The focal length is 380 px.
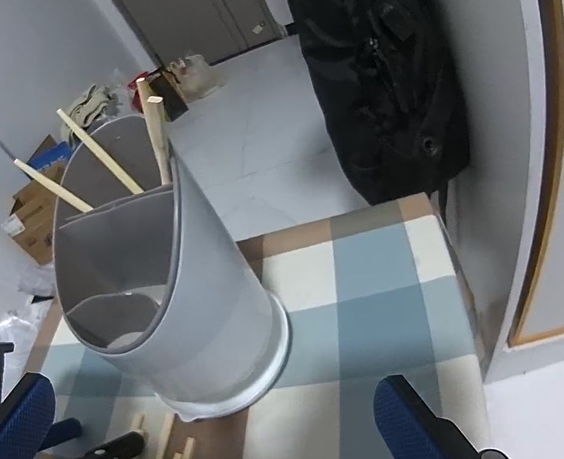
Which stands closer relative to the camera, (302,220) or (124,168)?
(124,168)

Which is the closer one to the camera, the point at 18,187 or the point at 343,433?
the point at 343,433

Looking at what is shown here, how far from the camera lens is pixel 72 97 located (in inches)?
62.54

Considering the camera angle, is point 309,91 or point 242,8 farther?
point 242,8

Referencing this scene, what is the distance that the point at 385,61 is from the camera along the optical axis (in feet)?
1.108

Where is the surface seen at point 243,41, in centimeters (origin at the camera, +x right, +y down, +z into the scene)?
(-20.6, -123.8, 229.7)

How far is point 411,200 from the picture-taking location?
0.321 meters

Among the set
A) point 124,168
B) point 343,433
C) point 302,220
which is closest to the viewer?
point 343,433

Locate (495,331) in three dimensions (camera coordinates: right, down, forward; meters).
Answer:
(0.303, 0.131, 0.462)

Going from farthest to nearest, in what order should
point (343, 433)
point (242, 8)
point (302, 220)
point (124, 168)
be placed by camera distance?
point (242, 8) → point (302, 220) → point (124, 168) → point (343, 433)

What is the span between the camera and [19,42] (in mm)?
1283

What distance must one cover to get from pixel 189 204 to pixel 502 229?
353 millimetres

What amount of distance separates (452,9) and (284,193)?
2.755 ft

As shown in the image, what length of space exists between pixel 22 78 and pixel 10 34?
247 millimetres

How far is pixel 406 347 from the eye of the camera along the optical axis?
0.232 m

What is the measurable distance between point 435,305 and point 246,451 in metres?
0.159

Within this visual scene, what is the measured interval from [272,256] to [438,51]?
274 mm

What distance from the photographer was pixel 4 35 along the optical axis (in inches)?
47.12

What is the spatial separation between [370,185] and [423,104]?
0.457ft

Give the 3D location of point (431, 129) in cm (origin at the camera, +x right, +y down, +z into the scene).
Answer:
(16.0, -10.6, 37.5)

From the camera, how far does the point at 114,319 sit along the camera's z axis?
20.3 cm

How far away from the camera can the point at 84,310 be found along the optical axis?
20.5cm

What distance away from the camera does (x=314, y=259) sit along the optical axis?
1.042 feet
